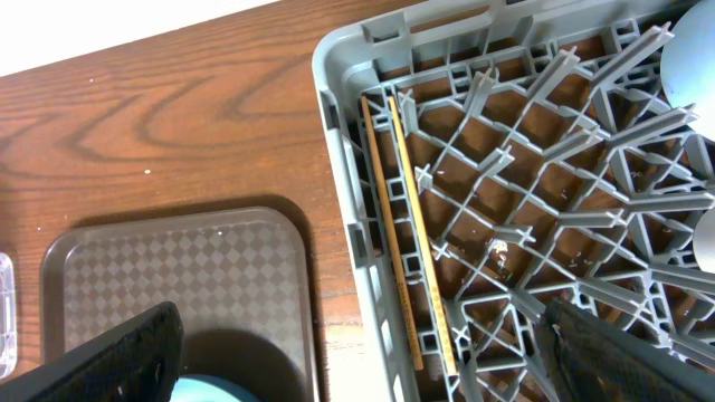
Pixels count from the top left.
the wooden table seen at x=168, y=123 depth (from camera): 38.8cm
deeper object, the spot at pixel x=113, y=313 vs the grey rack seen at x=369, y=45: the spot at pixel x=113, y=313
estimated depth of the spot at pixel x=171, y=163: 38.3cm
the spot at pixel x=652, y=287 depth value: 27.8cm
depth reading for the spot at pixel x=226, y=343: 35.6cm
